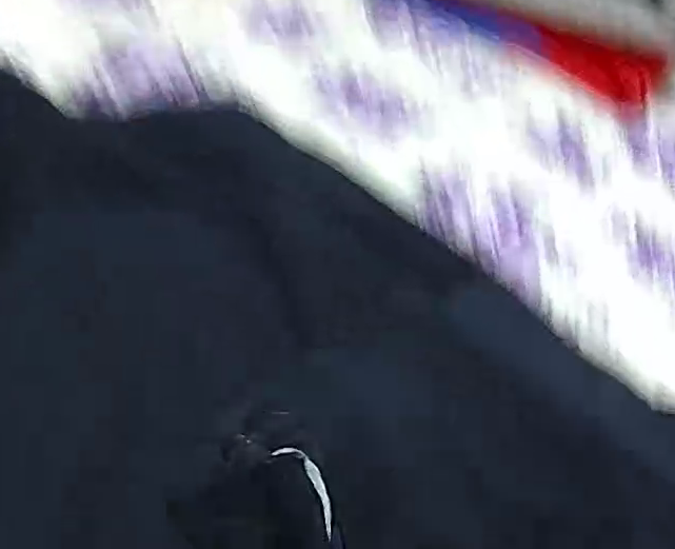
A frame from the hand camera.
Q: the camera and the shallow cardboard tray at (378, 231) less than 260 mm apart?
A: Not found
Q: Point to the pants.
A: (92, 332)
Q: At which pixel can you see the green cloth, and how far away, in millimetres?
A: No green cloth visible
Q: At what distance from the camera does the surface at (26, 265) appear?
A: 201 mm
